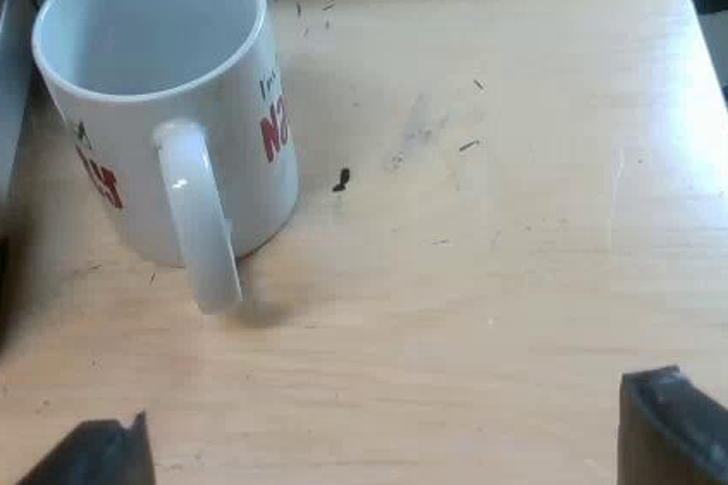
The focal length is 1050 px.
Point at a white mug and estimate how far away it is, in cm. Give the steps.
Pixel: (154, 38)
Edge pixels: (86, 167), (279, 83)
Size in the image = √((279 - 86)² + (167 - 83)²) = 210 px
Physical size ≈ 7.6 cm
Distance from the camera = focal length · physical size / size in the image = 1050 · 7.6 / 210 = 38.0 cm
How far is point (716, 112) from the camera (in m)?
0.450
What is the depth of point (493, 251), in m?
0.415
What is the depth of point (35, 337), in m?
0.406
